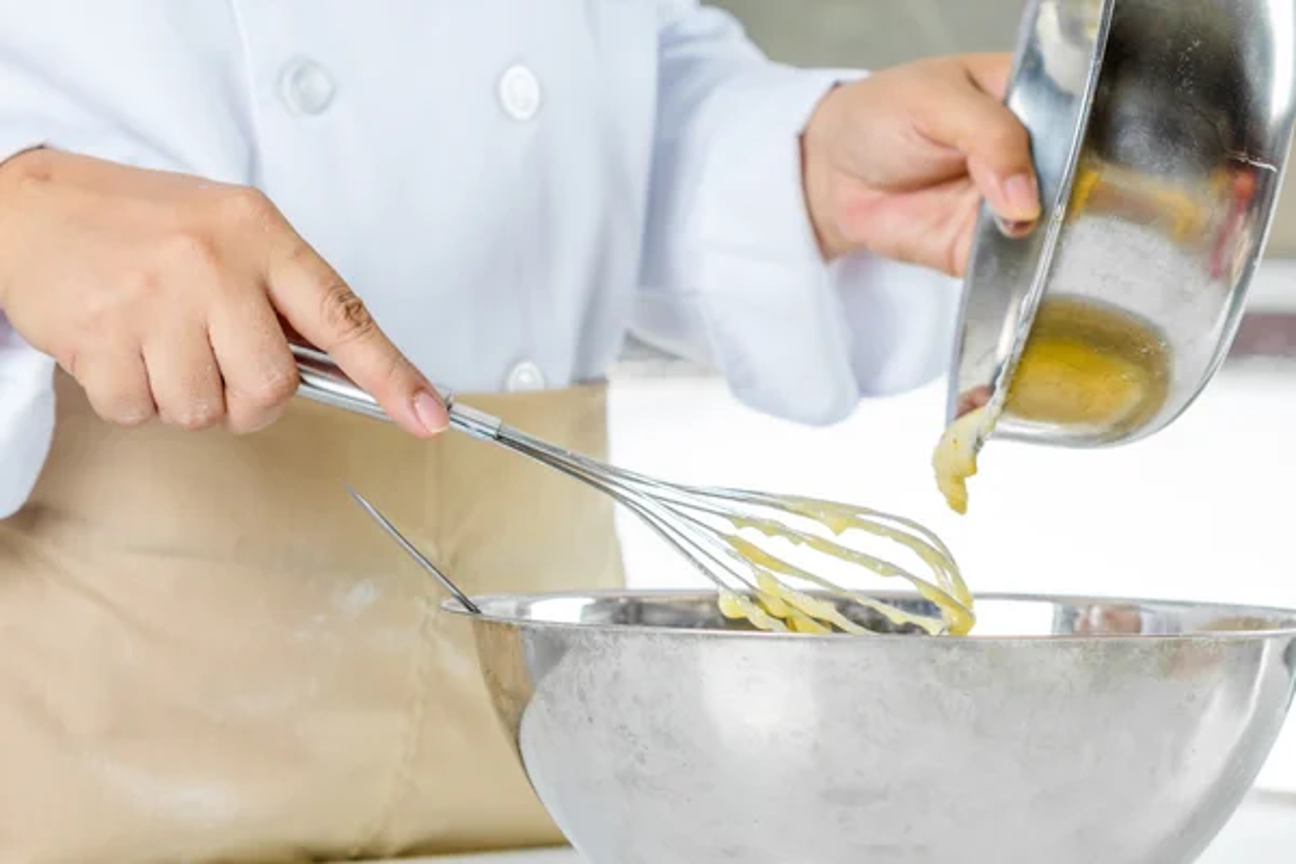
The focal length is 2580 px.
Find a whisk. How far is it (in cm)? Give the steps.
Position in the image: (735, 534)
Endpoints: (301, 372), (968, 618)
Apparent span = sqrt((968 - 301)^2 + (618 - 372)^2) = 711 px
Physical span: about 27.0 cm
Distance from the camera = focal length * physical span / apparent span = 2580 * 27.0 / 711 = 98.0 cm
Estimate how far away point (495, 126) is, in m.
1.210
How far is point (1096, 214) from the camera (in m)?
0.925
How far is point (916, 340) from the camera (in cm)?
135.0
